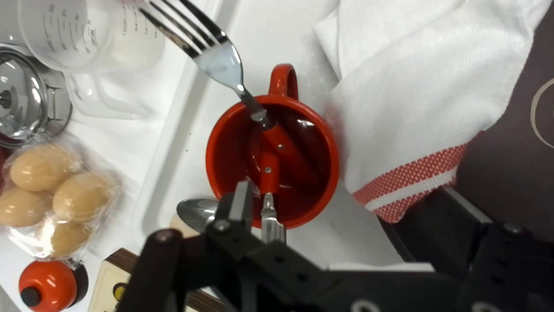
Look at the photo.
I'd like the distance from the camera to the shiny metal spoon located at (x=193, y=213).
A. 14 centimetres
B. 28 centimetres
B
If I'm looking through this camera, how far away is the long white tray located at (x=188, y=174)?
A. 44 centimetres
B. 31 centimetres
B
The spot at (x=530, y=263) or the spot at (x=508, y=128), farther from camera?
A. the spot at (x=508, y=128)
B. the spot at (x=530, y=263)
A
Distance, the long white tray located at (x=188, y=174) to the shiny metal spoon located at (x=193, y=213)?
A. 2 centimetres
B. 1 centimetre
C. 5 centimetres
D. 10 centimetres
C
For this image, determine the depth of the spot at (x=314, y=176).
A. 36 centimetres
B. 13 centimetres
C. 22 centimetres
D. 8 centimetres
C
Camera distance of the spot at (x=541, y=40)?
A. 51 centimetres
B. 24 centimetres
B
